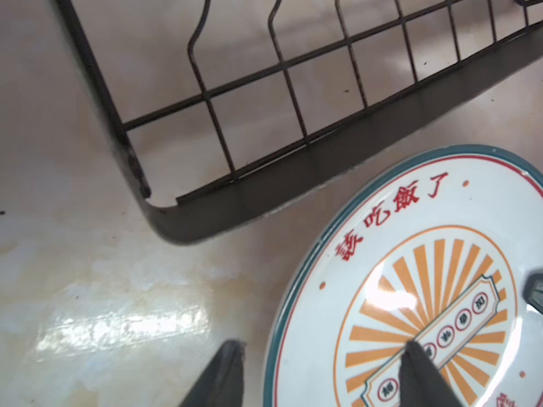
range to the spot at pixel (378,353): 18 centimetres
range to the spot at pixel (374,397): 18 centimetres
camera-to-spot at pixel (65,121) distance: 15 centimetres
more distant: the spot at pixel (128,17) or the spot at pixel (70,388): the spot at pixel (70,388)
